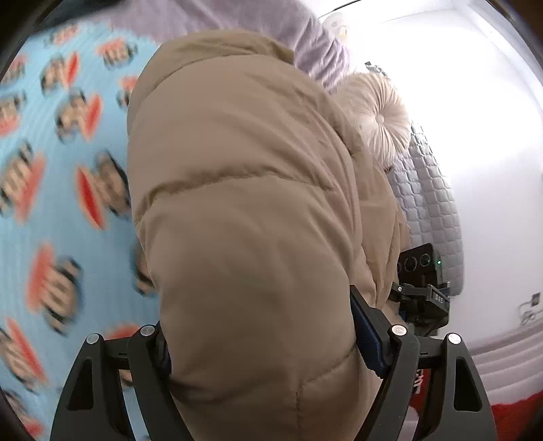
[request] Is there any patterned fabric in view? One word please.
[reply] Yes
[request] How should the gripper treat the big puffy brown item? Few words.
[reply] Grip gently, avoid snagging the fabric.
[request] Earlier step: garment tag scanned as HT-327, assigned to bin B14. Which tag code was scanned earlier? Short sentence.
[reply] The scanned tag code was HT-327.
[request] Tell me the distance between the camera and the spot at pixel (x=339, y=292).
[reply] 0.087 m
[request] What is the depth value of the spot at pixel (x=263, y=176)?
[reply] 0.082 m
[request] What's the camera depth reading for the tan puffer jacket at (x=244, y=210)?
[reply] 0.075 m
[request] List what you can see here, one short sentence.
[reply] I see a puffy tan fabric item, a light blue printed cloth, black gripper parts and a blurry pale background with some red at the lower right.
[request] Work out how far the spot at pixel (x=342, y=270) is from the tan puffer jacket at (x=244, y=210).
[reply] 0.051 m
